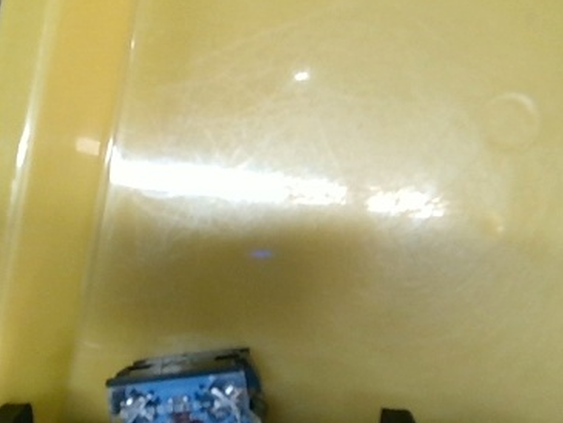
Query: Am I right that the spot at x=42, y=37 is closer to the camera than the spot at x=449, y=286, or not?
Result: Yes
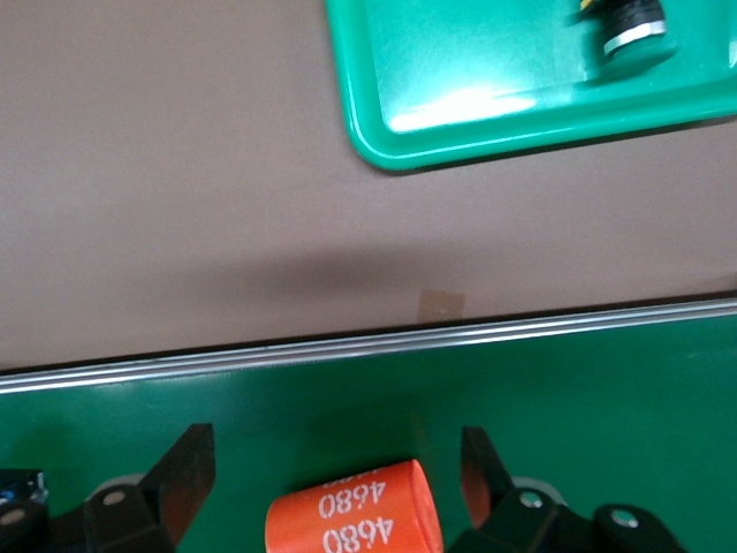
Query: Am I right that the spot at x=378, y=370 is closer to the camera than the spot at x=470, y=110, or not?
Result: Yes
